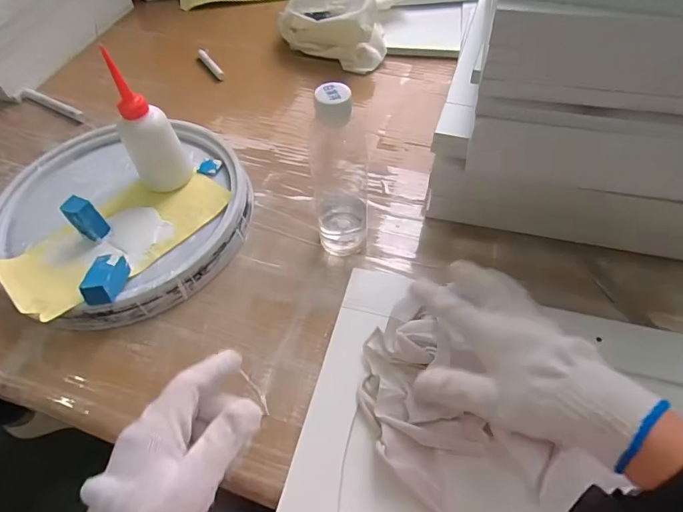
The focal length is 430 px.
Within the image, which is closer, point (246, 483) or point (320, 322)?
point (246, 483)

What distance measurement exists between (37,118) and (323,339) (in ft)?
1.888

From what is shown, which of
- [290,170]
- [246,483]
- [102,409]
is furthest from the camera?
[290,170]

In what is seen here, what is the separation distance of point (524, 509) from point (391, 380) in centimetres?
14.0

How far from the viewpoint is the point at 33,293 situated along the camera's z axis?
43.4 cm

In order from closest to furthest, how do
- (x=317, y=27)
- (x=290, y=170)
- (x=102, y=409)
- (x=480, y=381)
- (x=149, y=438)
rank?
(x=149, y=438) < (x=480, y=381) < (x=102, y=409) < (x=290, y=170) < (x=317, y=27)

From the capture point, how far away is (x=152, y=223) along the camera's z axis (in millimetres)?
500

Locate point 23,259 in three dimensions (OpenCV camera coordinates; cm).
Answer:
(-34.3, 0.3, 46.2)

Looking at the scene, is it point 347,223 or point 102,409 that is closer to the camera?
point 102,409

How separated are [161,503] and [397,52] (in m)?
0.702

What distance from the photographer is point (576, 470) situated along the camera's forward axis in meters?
0.331

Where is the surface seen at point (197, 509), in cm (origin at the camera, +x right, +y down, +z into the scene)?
(-8.6, 15.2, 25.6)

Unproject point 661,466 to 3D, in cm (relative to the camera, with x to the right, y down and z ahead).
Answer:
(17.9, 11.8, 23.9)

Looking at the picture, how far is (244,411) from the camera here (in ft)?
0.929

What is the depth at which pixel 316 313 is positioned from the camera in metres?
0.444

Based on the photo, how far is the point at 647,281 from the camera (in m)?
0.454

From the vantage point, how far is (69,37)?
0.760m

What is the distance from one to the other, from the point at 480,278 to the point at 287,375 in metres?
0.202

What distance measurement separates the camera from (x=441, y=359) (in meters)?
0.339

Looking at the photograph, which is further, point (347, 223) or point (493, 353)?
point (347, 223)

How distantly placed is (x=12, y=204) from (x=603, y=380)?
631 mm

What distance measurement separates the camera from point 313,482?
0.347 m

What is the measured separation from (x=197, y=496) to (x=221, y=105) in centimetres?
57.5
